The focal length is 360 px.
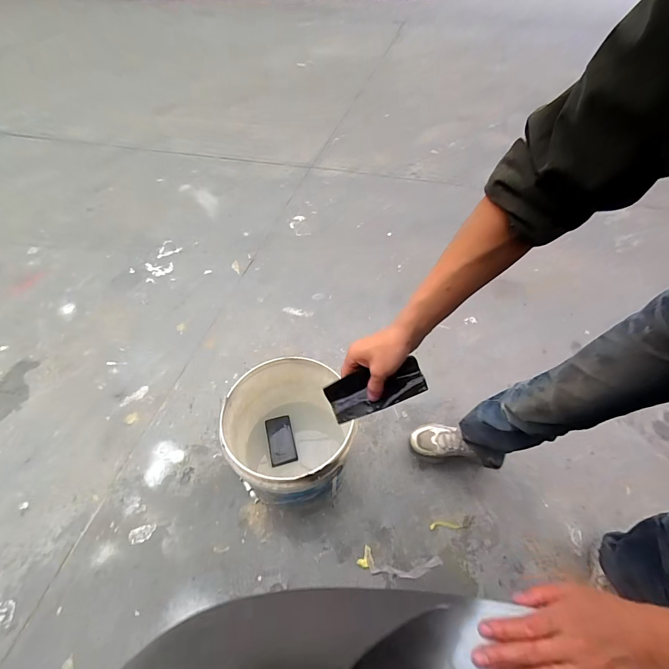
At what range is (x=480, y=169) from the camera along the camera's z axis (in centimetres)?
206.1

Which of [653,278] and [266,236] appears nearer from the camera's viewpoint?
[653,278]

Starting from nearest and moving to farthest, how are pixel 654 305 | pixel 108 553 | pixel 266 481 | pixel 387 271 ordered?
pixel 654 305, pixel 266 481, pixel 108 553, pixel 387 271

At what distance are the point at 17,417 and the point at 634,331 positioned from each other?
168.4 cm

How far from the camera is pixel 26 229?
1968 mm

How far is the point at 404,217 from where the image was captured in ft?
6.277

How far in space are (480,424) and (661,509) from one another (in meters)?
0.618

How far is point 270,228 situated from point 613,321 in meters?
1.554

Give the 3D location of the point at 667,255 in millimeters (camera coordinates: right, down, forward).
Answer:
(1174, -278, 1258)

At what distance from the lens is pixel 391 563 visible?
925 millimetres

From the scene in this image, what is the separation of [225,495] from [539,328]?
1.289 meters

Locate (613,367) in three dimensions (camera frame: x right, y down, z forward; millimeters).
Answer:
(441, 52, 565)

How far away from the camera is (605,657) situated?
332mm

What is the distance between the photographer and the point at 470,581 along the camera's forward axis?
0.897 metres

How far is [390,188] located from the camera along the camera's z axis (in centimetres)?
211.6

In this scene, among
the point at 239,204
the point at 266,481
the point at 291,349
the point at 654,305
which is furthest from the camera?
the point at 239,204

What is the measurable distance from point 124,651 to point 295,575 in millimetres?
404

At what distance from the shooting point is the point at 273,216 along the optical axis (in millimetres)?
1918

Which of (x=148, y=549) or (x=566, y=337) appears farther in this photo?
(x=566, y=337)

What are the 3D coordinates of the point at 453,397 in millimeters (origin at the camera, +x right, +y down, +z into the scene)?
(415, 217, 1240)

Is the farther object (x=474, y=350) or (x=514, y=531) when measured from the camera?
(x=474, y=350)

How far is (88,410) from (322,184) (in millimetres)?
1668

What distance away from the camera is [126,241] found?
1.776m
